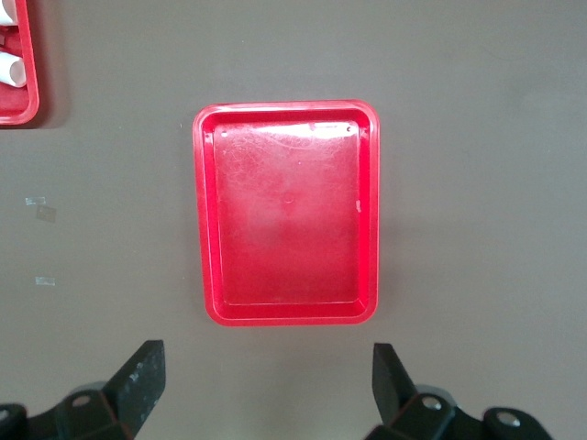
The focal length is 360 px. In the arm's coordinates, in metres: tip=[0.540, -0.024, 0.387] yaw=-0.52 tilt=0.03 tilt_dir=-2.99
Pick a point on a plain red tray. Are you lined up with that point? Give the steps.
Plain red tray: pixel (284, 211)
Going straight down, the gripper lands at: (292, 225)
Error right in the picture ≈ -0.012 m
Error up in the picture ≈ 0.023 m
Picture right, in the arm's axes = (cos(yaw), sin(yaw)) = (cos(-0.52), sin(-0.52)) = (0.868, -0.497)
Picture up, in the arm's axes = (-sin(yaw), cos(yaw)) = (0.497, 0.868)
Move = error right * picture right + error up * picture up = -0.012 * (0.868, -0.497) + 0.023 * (0.497, 0.868) = (0.001, 0.026) m
New position = tip + move = (0.540, -0.024) + (0.001, 0.026) = (0.541, 0.002) m
Length of the move = sqrt(0.001^2 + 0.026^2) = 0.026 m
Lined up (within 0.02 m)? 0.026 >= 0.02, so no
